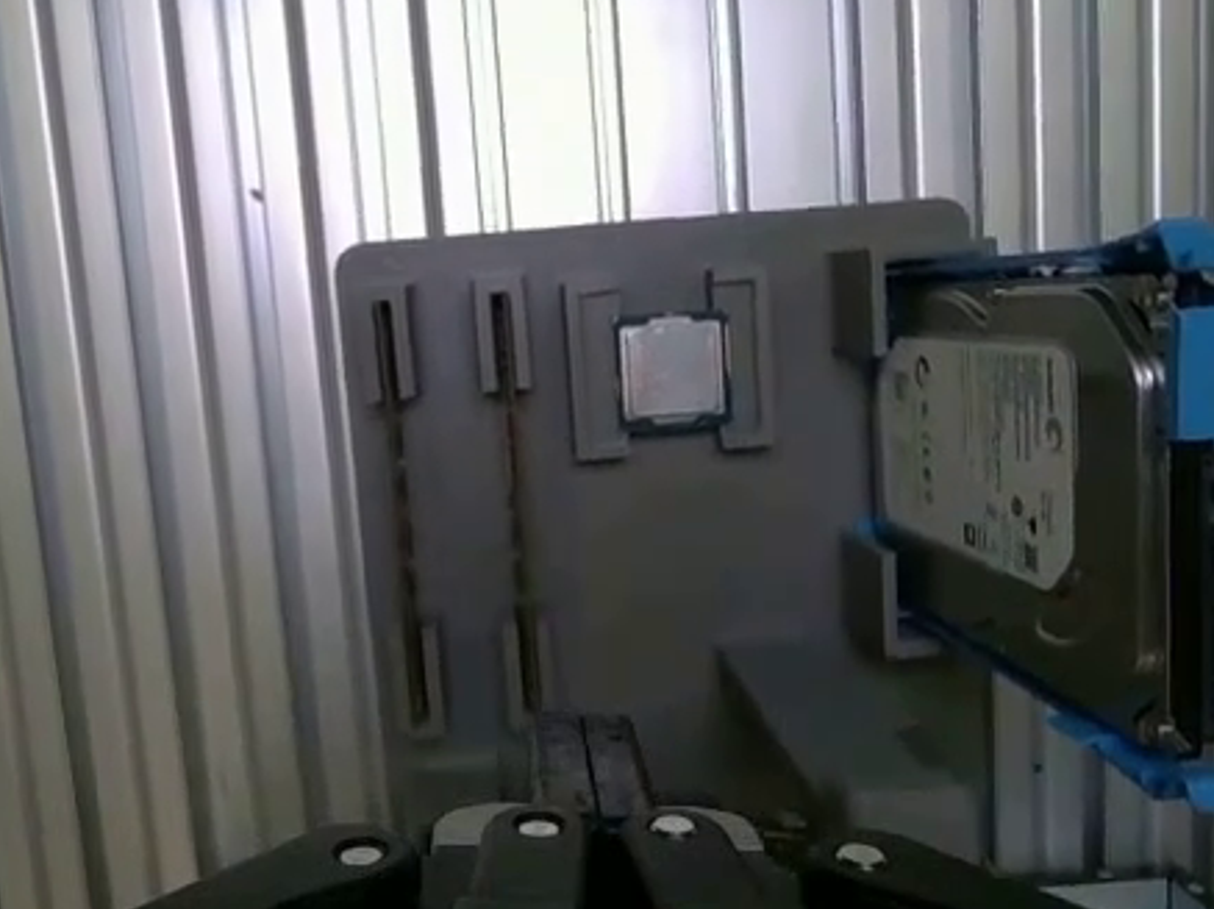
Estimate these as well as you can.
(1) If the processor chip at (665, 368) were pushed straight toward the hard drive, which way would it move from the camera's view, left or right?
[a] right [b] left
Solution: [a] right
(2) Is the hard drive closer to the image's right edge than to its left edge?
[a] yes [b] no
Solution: [a] yes
